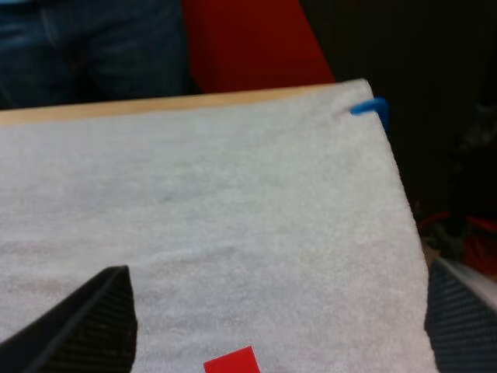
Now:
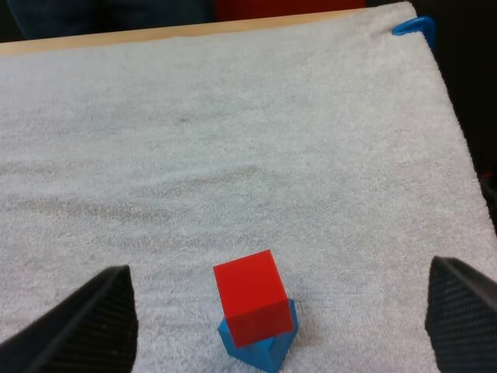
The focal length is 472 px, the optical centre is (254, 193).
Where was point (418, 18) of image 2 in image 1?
[374, 99]
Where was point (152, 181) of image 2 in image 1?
[142, 262]
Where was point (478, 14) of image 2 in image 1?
[430, 73]
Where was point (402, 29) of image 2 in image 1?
[360, 109]
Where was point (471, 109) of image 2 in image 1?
[426, 154]
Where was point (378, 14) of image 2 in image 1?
[339, 93]
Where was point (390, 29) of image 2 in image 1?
[349, 110]
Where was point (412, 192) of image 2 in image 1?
[370, 273]
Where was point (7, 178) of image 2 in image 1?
[5, 259]
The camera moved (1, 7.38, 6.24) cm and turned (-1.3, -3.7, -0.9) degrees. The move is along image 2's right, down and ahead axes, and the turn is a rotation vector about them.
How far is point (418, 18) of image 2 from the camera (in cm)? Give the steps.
In image 1: (374, 99)
Lens distortion: small
Corrected for the turn = (374, 99) rotated by (1.3, 3.7, 0.9) degrees = (409, 88)
Disparity in y = 88 - 18 = 70 px
Pixels from centre = 88 - 193 = -105 px
Depth = (focal length × move down - pixels from centre × move ahead) / disparity = (472 × 7.38 - (-105) × 6.24) / 70 = (3483.36 - (-655.2)) / 70 = 4138.56 / 70 = 59.1 cm
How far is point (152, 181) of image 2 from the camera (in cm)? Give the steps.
In image 1: (142, 262)
Lens distortion: small
Corrected for the turn = (142, 262) rotated by (1.3, 3.7, 0.9) degrees = (173, 249)
Disparity in y = 249 - 181 = 68 px
Pixels from centre = 249 - 193 = 56 px
Depth = (focal length × move down - pixels from centre × move ahead) / disparity = (472 × 7.38 - 56 × 6.24) / 68 = (3483.36 - 349.44) / 68 = 3133.92 / 68 = 46.1 cm
